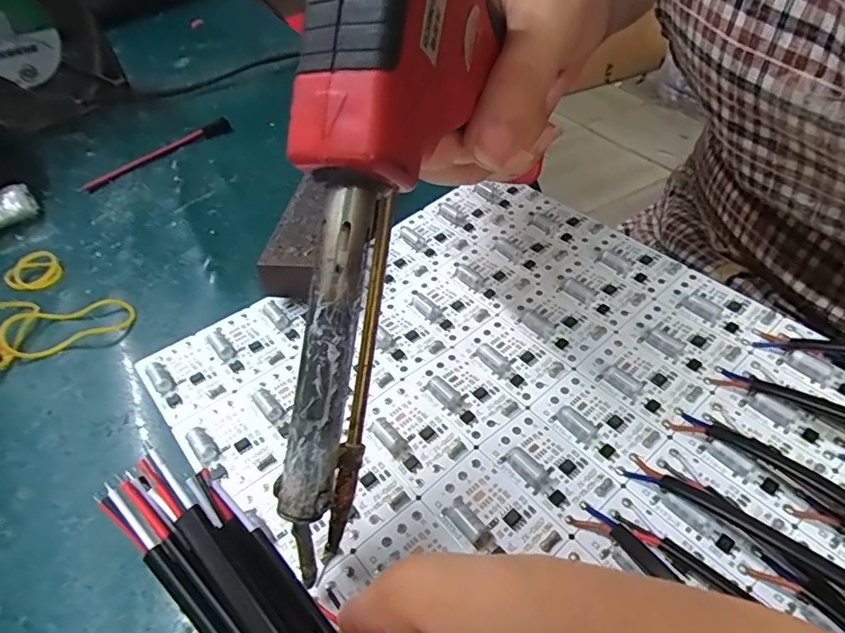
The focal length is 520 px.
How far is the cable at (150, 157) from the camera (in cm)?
33.9
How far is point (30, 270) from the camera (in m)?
0.253
